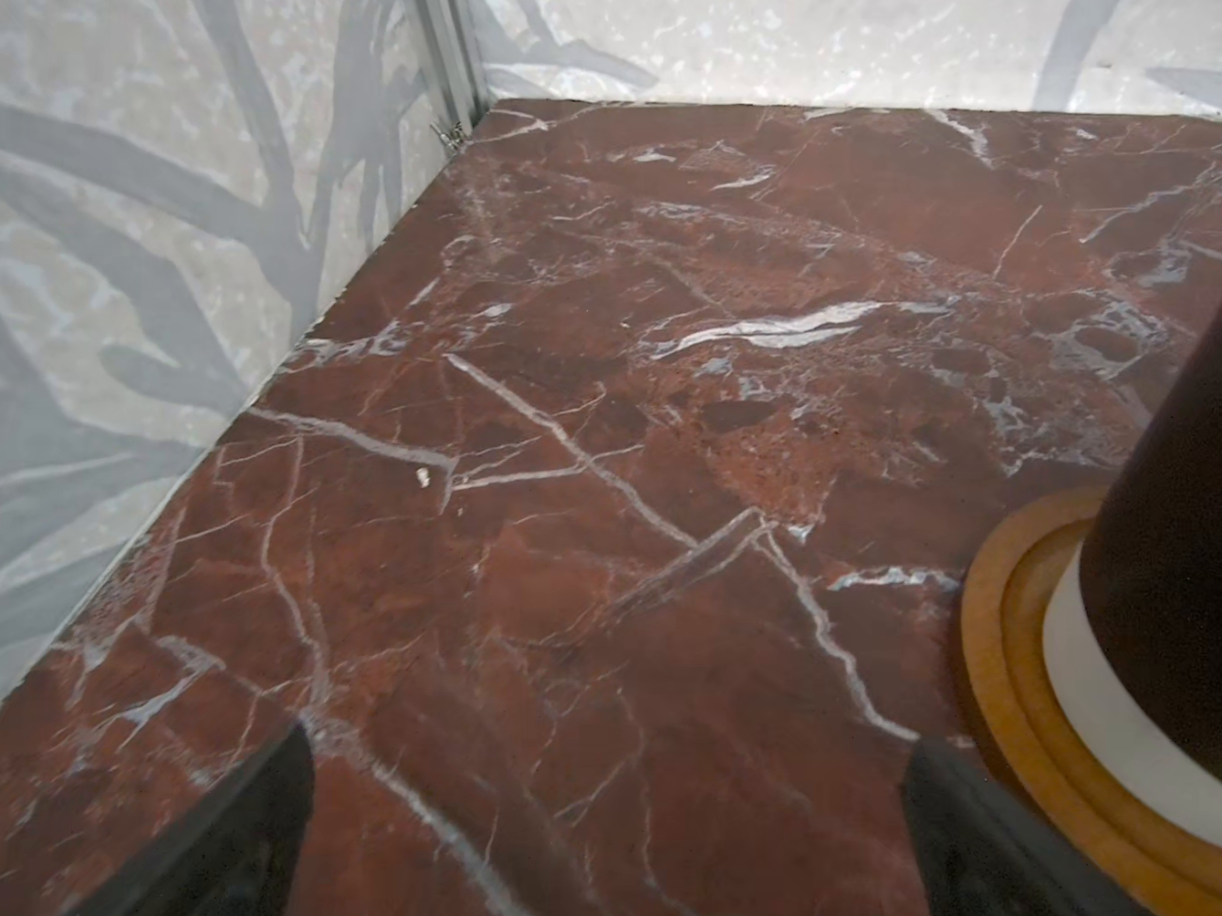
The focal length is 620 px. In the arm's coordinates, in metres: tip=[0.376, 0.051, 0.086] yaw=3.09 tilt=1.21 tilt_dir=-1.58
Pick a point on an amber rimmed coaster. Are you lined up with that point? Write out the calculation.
Amber rimmed coaster: at (1003, 636)
Where the gripper would land if lowered straight down: (640, 872)
Error right in the image ≈ 0.101 m
Error up in the image ≈ 0.045 m
Image right, in the arm's axes = (cos(yaw), sin(yaw)) = (cos(3.09), sin(3.09)) = (-0.999, 0.052)
Image up, in the arm's axes = (-sin(yaw), cos(yaw)) = (-0.052, -0.999)
Move = error right × image right + error up × image up = 0.101 × (-0.999, 0.052) + 0.045 × (-0.052, -0.999) = (-0.103, -0.040) m
New position = tip + move = (0.376, 0.051) + (-0.103, -0.040) = (0.273, 0.011) m
Distance to move = √((-0.103)² + (-0.040)²) = 0.110 m
Lined up (within 0.02 m)? 0.110 ≥ 0.02, so no
